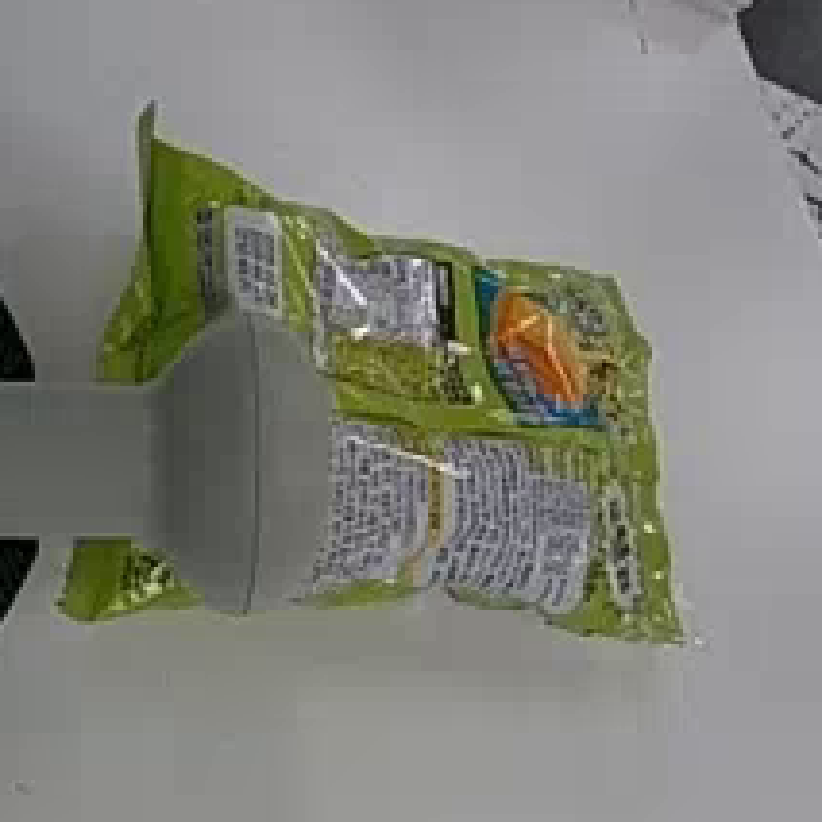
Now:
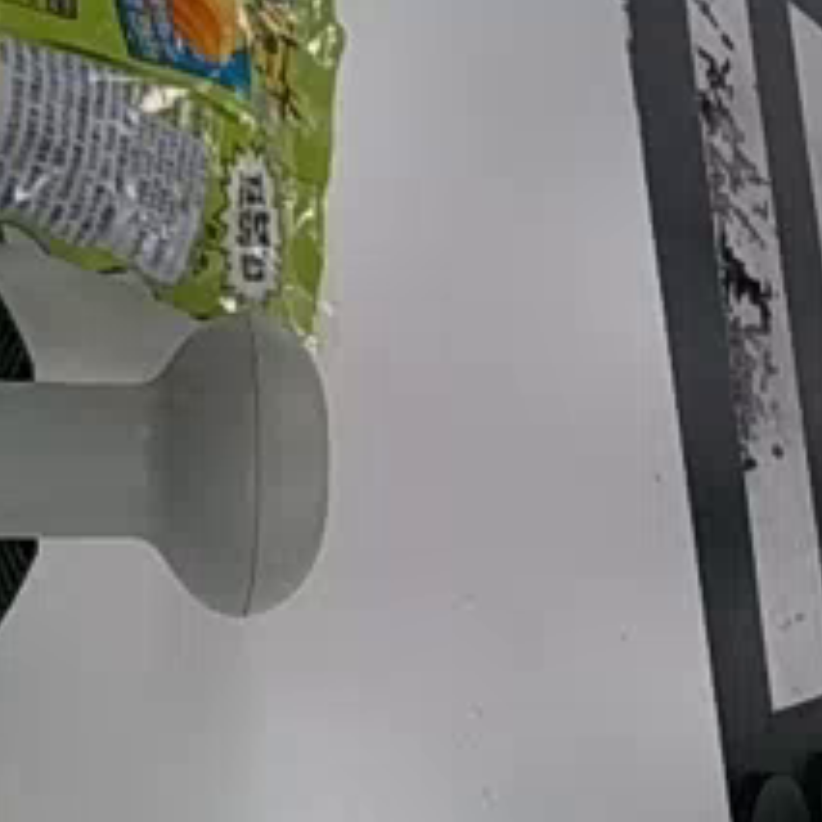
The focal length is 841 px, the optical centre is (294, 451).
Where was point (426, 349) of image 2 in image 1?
[741, 610]
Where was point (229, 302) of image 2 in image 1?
[611, 618]
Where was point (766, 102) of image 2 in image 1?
out of view
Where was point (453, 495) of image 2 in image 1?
[798, 758]
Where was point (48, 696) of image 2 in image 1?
out of view
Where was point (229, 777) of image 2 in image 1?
out of view
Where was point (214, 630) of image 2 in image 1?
out of view
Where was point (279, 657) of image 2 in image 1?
out of view
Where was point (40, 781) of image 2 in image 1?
out of view
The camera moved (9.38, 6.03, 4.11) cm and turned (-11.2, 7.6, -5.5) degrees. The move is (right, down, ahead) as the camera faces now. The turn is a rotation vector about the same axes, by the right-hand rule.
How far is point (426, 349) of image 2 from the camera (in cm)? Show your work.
In image 1: (741, 610)
Lens distortion: small
Without the rotation = (741, 610) rotated by (11.2, -7.6, 5.5) degrees = (591, 473)
Shift in x = 591 - 426 = 165 px
Pixels from centre = 591 - 294 = 297 px
Depth = (focal length × move right - pixels from centre × move ahead) / shift = (841 × 9.38 - 297 × 4.11) / 165 = (7888.58 - 1220.67) / 165 = 6667.91 / 165 = 40.4 cm
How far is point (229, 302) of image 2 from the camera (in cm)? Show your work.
In image 1: (611, 618)
Lens distortion: small
Without the rotation = (611, 618) rotated by (11.2, -7.6, 5.5) degrees = (475, 471)
Shift in x = 475 - 229 = 246 px
Pixels from centre = 475 - 294 = 181 px
Depth = (focal length × move right - pixels from centre × move ahead) / shift = (841 × 9.38 - 181 × 4.11) / 246 = (7888.58 - 743.91) / 246 = 7144.67 / 246 = 29.0 cm
